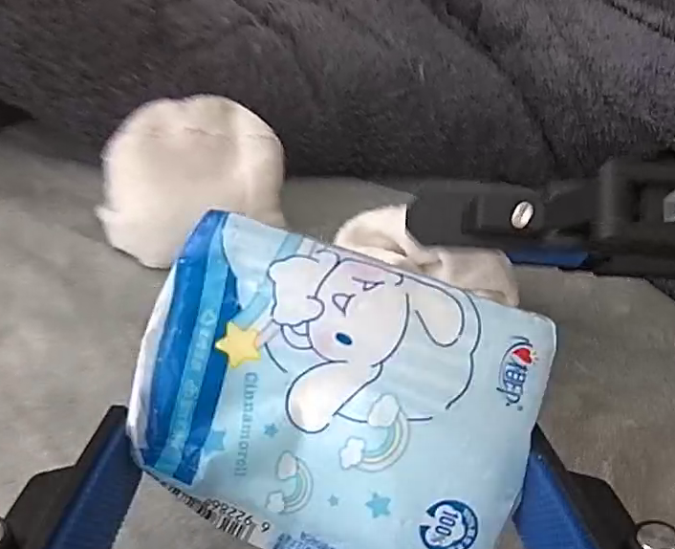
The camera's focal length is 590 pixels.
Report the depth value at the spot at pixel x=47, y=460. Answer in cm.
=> 13.7 cm
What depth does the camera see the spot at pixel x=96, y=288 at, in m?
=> 0.192 m
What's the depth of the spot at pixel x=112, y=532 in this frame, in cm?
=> 9.2 cm
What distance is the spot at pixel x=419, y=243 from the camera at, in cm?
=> 17.9 cm
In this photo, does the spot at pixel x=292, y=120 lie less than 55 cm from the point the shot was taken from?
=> yes
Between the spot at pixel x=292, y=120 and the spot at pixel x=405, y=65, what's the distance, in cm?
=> 7.2 cm
